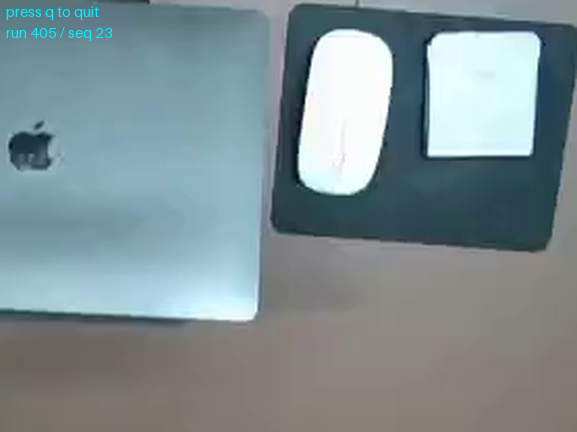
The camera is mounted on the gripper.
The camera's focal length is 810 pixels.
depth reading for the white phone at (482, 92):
23.1 in.
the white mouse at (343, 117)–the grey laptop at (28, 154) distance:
8.5 in.
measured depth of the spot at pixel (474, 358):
24.7 in.
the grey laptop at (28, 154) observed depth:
20.1 in.
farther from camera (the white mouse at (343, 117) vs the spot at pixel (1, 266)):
The white mouse at (343, 117).
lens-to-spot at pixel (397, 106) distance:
23.4 in.
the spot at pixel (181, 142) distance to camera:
20.7 in.
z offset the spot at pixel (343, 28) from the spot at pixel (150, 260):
3.1 in.
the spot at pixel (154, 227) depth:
20.1 in.
